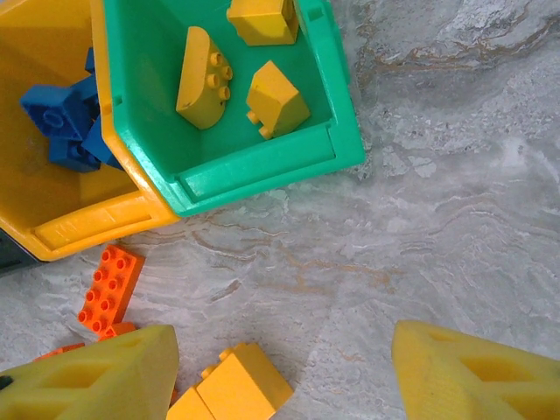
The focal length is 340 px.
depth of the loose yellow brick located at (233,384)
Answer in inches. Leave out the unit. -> 7.3
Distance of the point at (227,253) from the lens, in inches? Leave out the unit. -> 9.3
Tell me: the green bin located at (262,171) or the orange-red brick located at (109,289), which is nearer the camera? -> green bin
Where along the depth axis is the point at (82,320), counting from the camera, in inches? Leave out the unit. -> 9.9
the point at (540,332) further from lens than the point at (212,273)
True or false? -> False.
